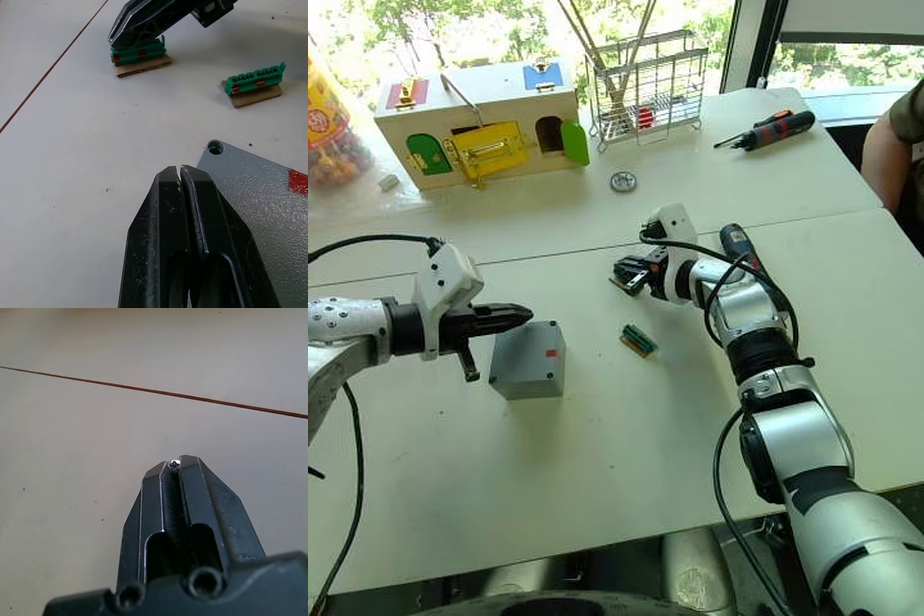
How far back from the lens is the spot at pixel column 200, row 382?
16.2 centimeters.
How far back from the lens is the spot at pixel column 142, row 525?
6.7 centimeters.
How far back from the lens is the spot at pixel column 108, row 456?
15.2 centimeters.
How far back from the lens is the spot at pixel column 250, row 387?
14.7 centimeters.
How far back from the lens is the spot at pixel column 229, row 431?
13.3 centimeters.
How far back from the lens is the spot at pixel column 176, row 419?
14.9 centimeters.
What is the Euclidean distance between the spot at pixel column 142, row 525 and the spot at pixel column 108, row 456?
9.1 centimeters.
